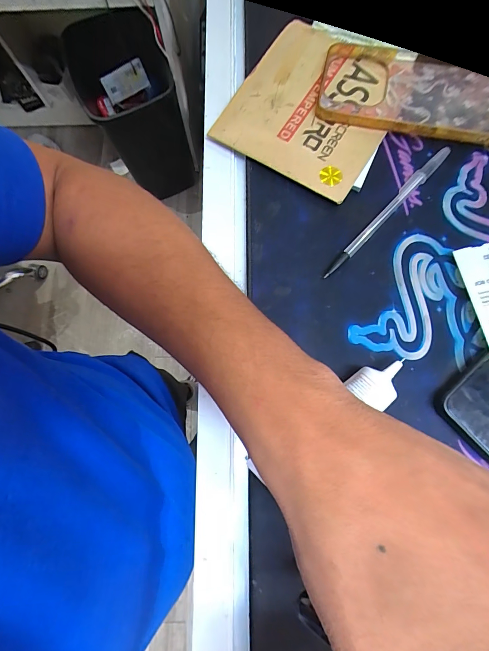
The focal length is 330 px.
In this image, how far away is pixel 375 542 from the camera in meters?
0.111

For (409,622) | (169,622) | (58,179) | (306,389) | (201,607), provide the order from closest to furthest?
1. (409,622)
2. (306,389)
3. (58,179)
4. (201,607)
5. (169,622)

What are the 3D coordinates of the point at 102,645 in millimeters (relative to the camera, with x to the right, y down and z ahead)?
(-85, 190, 198)

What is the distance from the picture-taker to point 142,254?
19.0 centimetres

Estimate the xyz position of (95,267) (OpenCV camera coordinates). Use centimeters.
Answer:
(-9.4, -3.7, 20.9)

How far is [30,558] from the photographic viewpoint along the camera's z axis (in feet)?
0.522

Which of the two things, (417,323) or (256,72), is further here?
(256,72)

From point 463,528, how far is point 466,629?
0.026 meters

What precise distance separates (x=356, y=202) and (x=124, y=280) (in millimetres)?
207

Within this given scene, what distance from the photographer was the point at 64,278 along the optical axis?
4.273 ft

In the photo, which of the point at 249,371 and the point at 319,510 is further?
the point at 249,371

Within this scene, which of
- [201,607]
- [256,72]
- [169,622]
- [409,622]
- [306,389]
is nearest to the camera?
[409,622]

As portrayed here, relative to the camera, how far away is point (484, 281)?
261 mm

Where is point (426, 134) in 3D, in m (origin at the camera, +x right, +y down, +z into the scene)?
(0.161, -0.169, 0.294)

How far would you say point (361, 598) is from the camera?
0.109 metres

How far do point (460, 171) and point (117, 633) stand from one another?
1.424 ft

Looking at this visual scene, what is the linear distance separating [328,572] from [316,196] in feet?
0.870

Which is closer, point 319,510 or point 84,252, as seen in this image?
point 319,510

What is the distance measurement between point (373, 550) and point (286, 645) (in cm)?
17.8

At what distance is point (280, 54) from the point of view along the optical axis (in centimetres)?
32.7

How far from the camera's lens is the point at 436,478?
0.121m

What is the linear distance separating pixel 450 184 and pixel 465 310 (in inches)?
4.48

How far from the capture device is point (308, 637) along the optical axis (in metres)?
0.222
